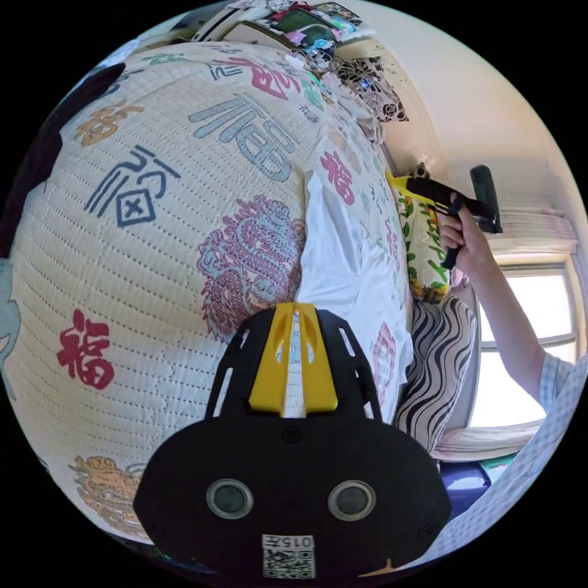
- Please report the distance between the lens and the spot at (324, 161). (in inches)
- 9.7 inches or so.
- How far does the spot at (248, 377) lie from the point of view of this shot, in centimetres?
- It's 7.0 centimetres away.
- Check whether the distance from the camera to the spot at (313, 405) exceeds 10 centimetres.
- no
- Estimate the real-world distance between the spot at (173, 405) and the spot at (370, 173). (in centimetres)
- approx 72.3 centimetres
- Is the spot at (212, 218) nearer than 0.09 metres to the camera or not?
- no
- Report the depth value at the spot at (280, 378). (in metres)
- Roughly 0.071 metres.
